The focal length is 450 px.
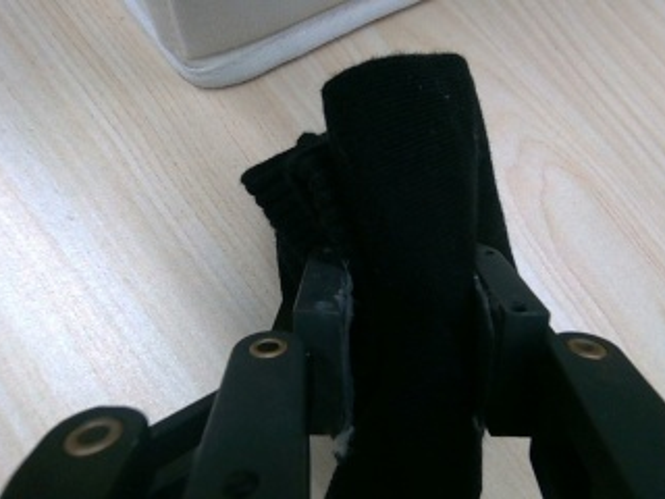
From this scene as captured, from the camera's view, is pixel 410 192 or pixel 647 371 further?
pixel 647 371

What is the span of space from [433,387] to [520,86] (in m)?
0.137

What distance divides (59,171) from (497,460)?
161 millimetres

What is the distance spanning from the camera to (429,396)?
0.276 feet

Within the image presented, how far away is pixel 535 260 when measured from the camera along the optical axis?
0.156m

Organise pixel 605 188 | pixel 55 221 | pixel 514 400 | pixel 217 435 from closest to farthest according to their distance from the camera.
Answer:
pixel 217 435 < pixel 514 400 < pixel 55 221 < pixel 605 188

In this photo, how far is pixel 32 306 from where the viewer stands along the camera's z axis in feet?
0.433

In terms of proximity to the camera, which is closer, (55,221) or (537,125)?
(55,221)

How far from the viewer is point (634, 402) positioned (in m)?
0.057

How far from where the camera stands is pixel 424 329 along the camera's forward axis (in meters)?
0.084

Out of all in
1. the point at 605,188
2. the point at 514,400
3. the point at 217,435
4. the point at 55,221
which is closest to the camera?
the point at 217,435

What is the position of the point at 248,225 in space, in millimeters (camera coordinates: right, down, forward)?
(-26, -8, 145)

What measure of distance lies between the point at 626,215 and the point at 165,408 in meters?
0.174

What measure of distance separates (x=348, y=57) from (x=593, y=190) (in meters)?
0.105

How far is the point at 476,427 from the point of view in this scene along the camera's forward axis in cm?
8.6

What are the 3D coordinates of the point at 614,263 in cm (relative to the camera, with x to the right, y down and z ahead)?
(10.4, 0.5, 16.0)

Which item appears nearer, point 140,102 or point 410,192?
point 410,192

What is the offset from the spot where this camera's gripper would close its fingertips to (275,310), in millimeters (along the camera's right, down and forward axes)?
(-34, 12, 29)

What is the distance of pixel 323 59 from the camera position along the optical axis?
0.162 metres

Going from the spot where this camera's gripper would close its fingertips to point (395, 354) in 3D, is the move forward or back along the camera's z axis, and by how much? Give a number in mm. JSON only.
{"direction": "back", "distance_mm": 26}

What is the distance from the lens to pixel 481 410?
0.270 feet

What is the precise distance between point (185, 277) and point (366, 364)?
7.3 centimetres

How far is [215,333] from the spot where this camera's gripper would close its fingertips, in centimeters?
6.0

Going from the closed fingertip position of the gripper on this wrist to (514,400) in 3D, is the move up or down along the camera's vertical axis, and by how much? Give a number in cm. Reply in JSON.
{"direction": "down", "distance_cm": 2.0}

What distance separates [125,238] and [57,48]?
2.64 inches

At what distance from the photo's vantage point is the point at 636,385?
0.060 m

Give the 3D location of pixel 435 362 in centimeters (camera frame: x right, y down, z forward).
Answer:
(1.9, 2.1, 8.4)
